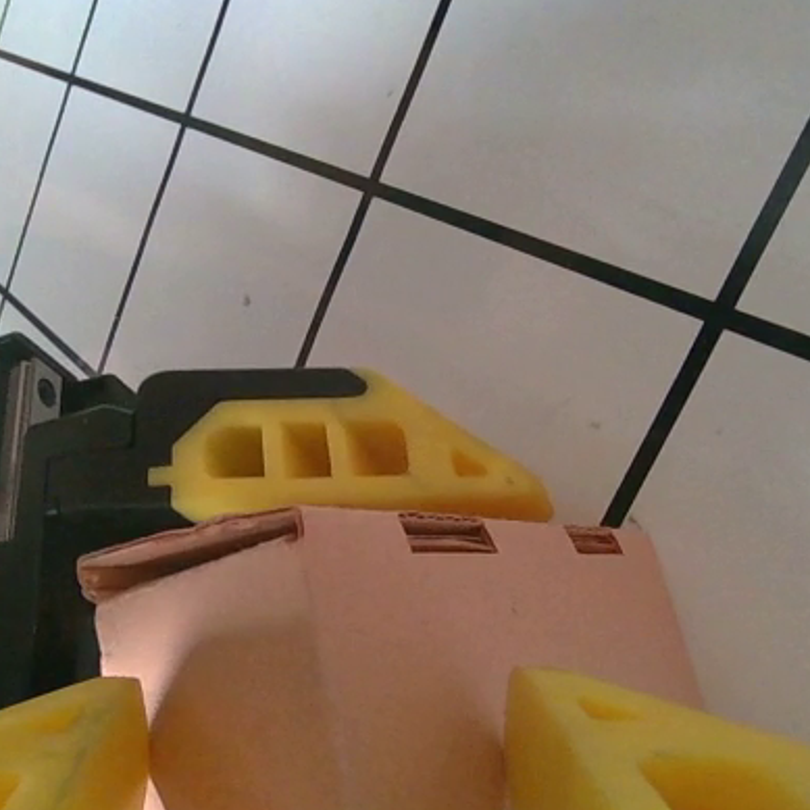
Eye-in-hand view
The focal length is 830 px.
The end effector points straight at the box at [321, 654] after shifting 0.0 centimetres to the left and 1.3 centimetres up.
